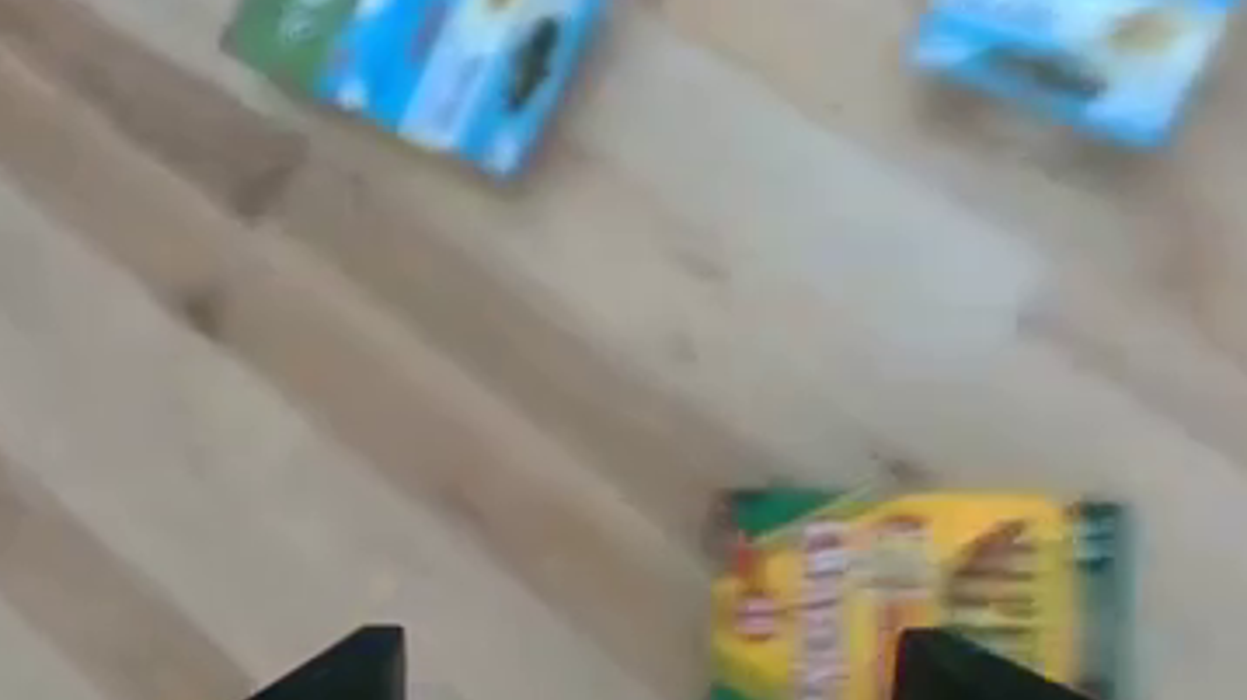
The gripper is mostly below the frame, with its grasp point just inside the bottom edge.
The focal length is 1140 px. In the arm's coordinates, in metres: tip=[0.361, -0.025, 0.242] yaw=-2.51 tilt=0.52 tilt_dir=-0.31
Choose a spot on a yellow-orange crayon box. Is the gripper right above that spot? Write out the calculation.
Yellow-orange crayon box: pixel (848, 565)
Spot straight below the gripper: (833, 583)
Gap right in the image ≈ 0.004 m
Gap up in the image ≈ 0.005 m
Image right, in the arm's axes = (cos(yaw), sin(yaw)) = (cos(-2.51), sin(-2.51)) = (-0.807, -0.590)
Image up, in the arm's axes = (-sin(yaw), cos(yaw)) = (0.590, -0.807)
Move = gap right * image right + gap up * image up = 0.004 * (-0.807, -0.590) + 0.005 * (0.590, -0.807) = (0.000, -0.006) m
Target = tip + move = (0.361, -0.025) + (0.000, -0.006) = (0.361, -0.031) m
Length of the move = sqrt(0.000^2 + (-0.006)^2) = 0.006 m
Lined up (within 0.02 m)? 0.006 < 0.02, so yes
